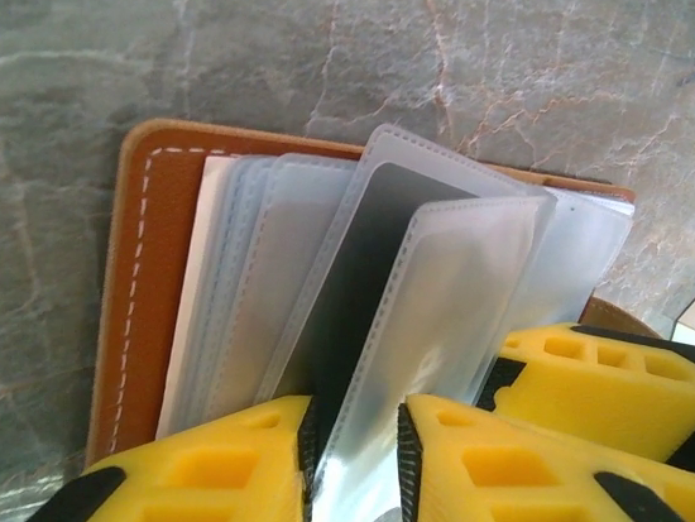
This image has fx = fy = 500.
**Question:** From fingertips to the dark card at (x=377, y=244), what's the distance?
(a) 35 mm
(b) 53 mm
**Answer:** a

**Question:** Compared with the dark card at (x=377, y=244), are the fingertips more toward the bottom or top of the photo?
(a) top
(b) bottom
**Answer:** b

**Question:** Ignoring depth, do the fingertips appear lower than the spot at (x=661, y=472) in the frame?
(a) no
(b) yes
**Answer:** a

